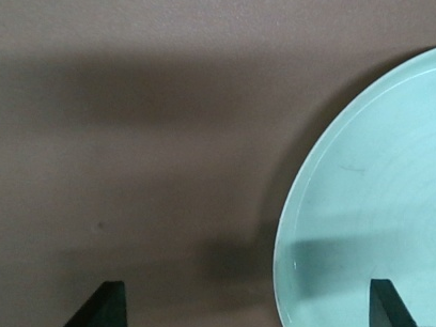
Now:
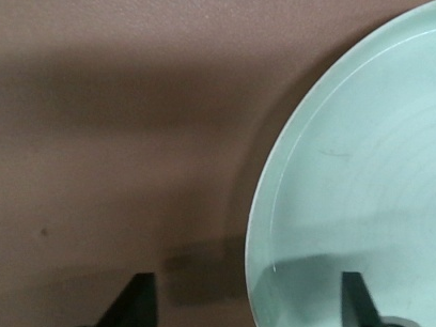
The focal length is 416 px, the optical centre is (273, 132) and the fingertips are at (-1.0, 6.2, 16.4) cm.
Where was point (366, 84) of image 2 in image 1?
[382, 110]
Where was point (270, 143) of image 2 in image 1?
[301, 159]
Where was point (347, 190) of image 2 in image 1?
[362, 199]
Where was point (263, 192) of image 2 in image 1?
[292, 201]
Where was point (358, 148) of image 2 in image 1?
[373, 164]
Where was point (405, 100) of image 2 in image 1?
[416, 125]
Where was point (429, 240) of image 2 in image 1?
[429, 247]
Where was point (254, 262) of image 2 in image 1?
[278, 258]
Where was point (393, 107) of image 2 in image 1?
[406, 130]
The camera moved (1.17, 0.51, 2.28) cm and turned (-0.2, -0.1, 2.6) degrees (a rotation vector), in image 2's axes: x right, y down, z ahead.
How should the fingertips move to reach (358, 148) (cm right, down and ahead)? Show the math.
Match in image 1: (373, 164)
Lens distortion: small
Corrected for the turn = (373, 164) rotated by (0.2, 0.1, -2.6) degrees = (375, 158)
Parallax in x = 375 - 358 = 17 px
Pixels from centre = 375 - 273 = 102 px
Depth = (focal length × move right - pixels from centre × move ahead) / parallax = (416 × 1.17 - 102 × 2.28) / 17 = (486.72 - 232.56) / 17 = 254.16 / 17 = 15.0 cm
Right of the camera = (x - centre x) × depth / focal length = (358 - 273) × 15.0 / 416 = 3.1 cm
Down from the camera = (y - centre y) × depth / focal length = (148 - 132) × 15.0 / 416 = 0.6 cm
From the fingertips = (right, down, depth) - fingertips = (3.1, 0.6, 15.0) - (-1.0, 6.2, 16.4) = (4.1, -5.6, -1.4) cm
Between the fingers? no
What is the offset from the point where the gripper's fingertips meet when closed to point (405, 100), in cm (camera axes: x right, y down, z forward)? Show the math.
Match in image 1: (416, 125)
Lens distortion: small
Corrected for the turn = (416, 125) rotated by (0.2, 0.1, -2.6) degrees = (416, 117)
Parallax in y = 117 - 100 = 17 px
Pixels from centre = 117 - 132 = -15 px
Depth = (focal length × move down - pixels from centre × move ahead) / parallax = (416 × 0.51 - (-15) × 2.28) / 17 = (212.16 - (-34.2)) / 17 = 246.36 / 17 = 14.5 cm
Right of the camera = (x - centre x) × depth / focal length = (405 - 273) × 14.5 / 416 = 4.6 cm
Down from the camera = (y - centre y) × depth / focal length = (100 - 132) × 14.5 / 416 = -1.1 cm
From the fingertips = (right, down, depth) - fingertips = (4.6, -1.1, 14.5) - (-1.0, 6.2, 16.4) = (5.6, -7.3, -1.9) cm
Between the fingers? no
